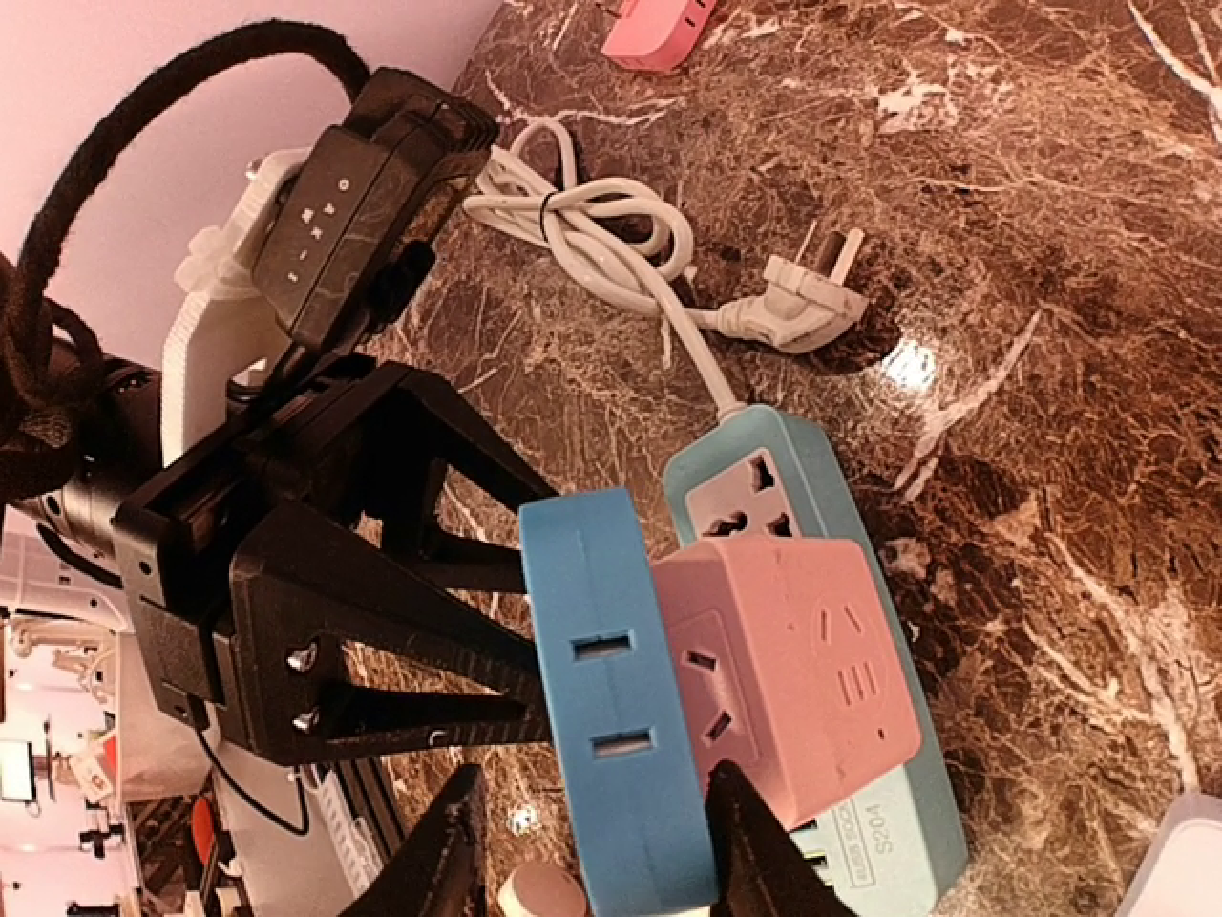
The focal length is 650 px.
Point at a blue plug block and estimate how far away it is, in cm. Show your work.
Pixel: (600, 639)
Edges: (551, 719), (678, 691)
Apparent size = sqrt((678 - 551)**2 + (719 - 691)**2) = 130 px
True size ~ 1.7 cm
Distance = focal length * true size / apparent size = 650 * 1.7 / 130 = 8.5 cm
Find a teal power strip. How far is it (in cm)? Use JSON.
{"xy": [888, 849], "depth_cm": 13.8}
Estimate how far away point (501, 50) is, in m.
0.42
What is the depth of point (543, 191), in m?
0.29
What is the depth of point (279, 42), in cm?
8.5
